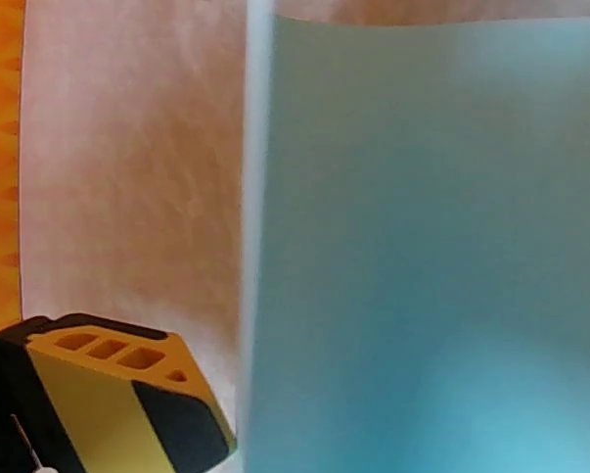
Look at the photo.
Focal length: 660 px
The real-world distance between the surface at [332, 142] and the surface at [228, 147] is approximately 6.1 centimetres.
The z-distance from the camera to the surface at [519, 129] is 12.1 centimetres.
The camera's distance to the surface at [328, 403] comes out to 17.8 centimetres.
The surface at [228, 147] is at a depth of 22.5 centimetres.
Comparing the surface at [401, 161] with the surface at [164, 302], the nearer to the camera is the surface at [401, 161].
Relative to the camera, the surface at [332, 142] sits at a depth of 17.4 centimetres.
